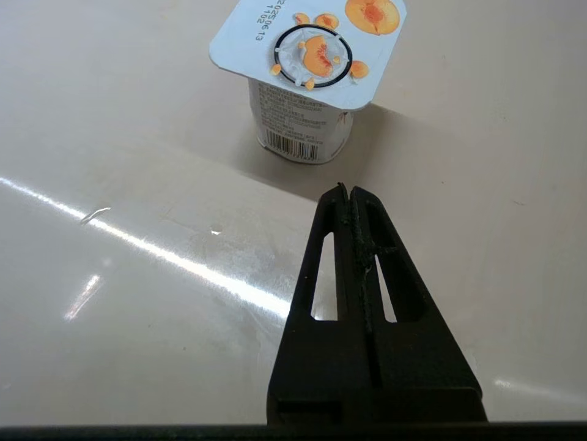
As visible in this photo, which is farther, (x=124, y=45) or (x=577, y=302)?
(x=124, y=45)

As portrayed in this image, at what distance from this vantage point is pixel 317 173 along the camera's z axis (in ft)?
0.670

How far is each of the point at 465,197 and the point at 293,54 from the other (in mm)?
108

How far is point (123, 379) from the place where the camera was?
164 millimetres

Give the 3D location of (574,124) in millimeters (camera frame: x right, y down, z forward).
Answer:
(155, -53, 210)

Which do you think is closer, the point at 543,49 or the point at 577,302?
the point at 577,302

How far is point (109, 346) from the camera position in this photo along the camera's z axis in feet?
0.559

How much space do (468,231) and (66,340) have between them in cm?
18.5

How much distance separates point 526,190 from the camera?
0.194m

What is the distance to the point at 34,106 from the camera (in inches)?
9.02

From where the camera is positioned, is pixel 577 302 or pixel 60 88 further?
pixel 60 88

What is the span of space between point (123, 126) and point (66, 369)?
12.4cm

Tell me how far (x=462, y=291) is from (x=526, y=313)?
2.8 cm

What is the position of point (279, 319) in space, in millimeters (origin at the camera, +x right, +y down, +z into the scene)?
(-6, 42, 172)

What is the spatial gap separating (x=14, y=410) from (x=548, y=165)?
265 mm

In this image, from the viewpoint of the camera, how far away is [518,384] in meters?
0.155

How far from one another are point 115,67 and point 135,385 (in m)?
0.180

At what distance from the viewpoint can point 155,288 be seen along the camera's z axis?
0.592 ft

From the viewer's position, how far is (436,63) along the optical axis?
23.3 centimetres

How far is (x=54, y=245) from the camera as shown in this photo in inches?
7.54

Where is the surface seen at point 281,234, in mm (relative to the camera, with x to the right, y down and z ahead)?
(-5, 7, 189)
